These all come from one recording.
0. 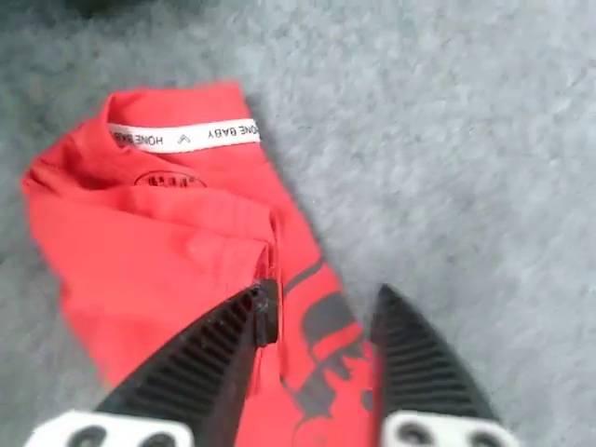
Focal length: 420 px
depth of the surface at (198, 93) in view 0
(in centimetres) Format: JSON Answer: {"estimate_cm": 19.5}
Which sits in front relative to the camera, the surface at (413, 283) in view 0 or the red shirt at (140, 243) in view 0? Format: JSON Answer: {"estimate": "red shirt at (140, 243) in view 0"}
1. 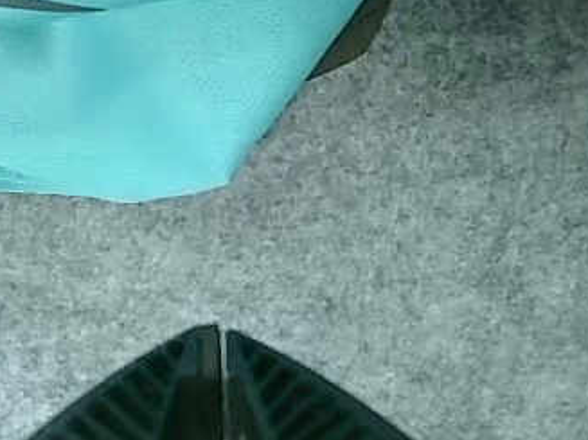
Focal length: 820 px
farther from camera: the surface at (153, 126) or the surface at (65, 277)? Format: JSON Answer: {"estimate": "surface at (65, 277)"}
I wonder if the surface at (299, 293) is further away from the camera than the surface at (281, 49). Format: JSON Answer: {"estimate": true}
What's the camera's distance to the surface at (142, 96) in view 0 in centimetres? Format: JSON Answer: {"estimate_cm": 18.9}
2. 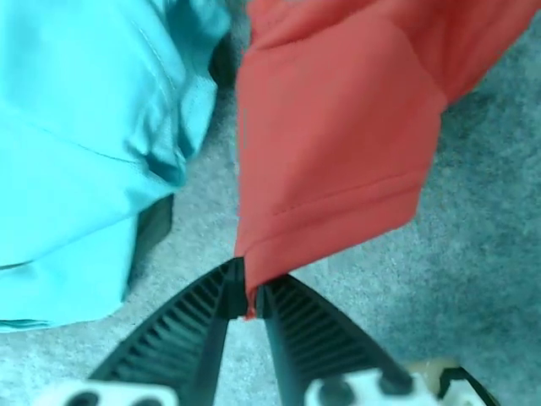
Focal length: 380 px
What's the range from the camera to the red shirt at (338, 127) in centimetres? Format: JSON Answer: {"estimate_cm": 13.3}
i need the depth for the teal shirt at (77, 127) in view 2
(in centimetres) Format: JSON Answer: {"estimate_cm": 16.5}
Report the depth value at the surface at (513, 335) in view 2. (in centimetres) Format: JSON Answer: {"estimate_cm": 22.9}
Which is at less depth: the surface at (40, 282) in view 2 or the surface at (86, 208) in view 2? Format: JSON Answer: {"estimate": "surface at (86, 208) in view 2"}
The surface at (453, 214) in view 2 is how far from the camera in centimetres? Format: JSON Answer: {"estimate_cm": 21.6}
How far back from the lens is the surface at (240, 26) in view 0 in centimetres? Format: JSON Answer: {"estimate_cm": 20.7}
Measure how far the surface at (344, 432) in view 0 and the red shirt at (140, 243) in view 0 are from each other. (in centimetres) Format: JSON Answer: {"estimate_cm": 14.8}
